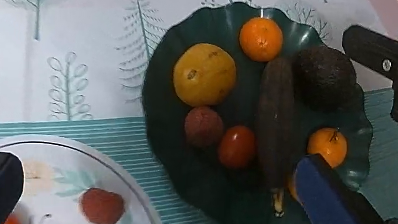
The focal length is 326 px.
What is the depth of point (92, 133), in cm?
26.5
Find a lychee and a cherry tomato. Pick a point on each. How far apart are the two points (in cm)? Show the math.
Lychee: pixel (202, 126), depth ≈ 25.1 cm
Cherry tomato: pixel (237, 146), depth ≈ 24.5 cm
Gap across the image ≈ 3.1 cm
Depth gap = 25.1 − 24.5 = 0.6 cm
Total distance = √(gap across the image² + depth gap²) = √(3.1² + 0.6²) = 3.2 cm
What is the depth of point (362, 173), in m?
0.251
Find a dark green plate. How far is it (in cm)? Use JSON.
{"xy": [160, 108], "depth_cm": 26.5}
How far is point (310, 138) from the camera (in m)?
0.273
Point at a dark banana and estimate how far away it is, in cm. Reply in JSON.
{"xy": [275, 124], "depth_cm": 24.1}
